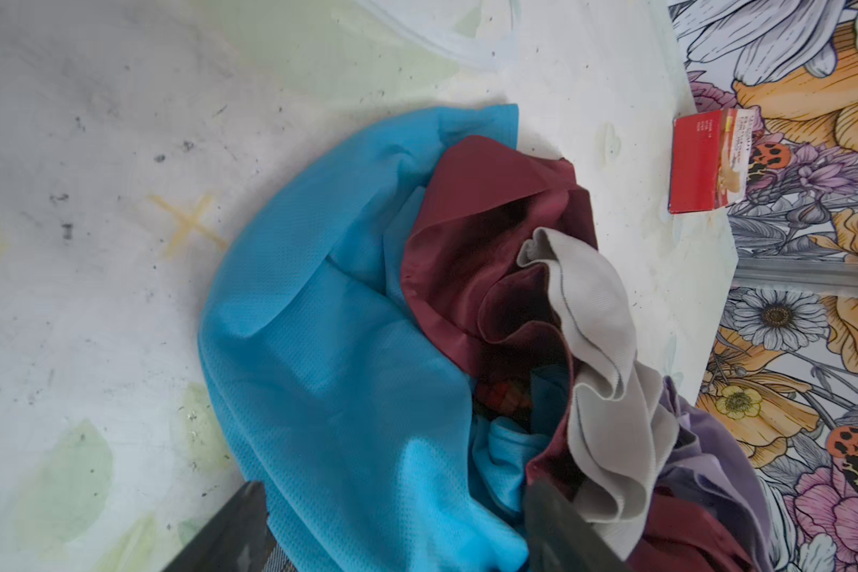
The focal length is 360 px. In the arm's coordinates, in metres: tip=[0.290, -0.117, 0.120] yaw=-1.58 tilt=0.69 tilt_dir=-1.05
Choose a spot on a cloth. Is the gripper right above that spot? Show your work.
Cloth: at (622, 431)
Where the gripper would land: (294, 406)
Offset right in the image ~ 0.113 m
Offset up in the image ~ -0.011 m
Image right, in the arm's axes = (cos(yaw), sin(yaw)) = (cos(-1.58), sin(-1.58)) = (-0.009, -1.000)
Image up, in the arm's axes = (-sin(yaw), cos(yaw)) = (1.000, -0.009)
Move = offset right * image right + offset up * image up = 0.113 * (-0.009, -1.000) + (-0.011) * (1.000, -0.009) = (-0.012, -0.113) m
Goal = tip + move = (0.290, -0.117) + (-0.012, -0.113) = (0.278, -0.230) m
Length of the move = sqrt((-0.012)**2 + (-0.113)**2) = 0.114 m
Lined up (within 0.02 m)? 0.114 >= 0.02, so no
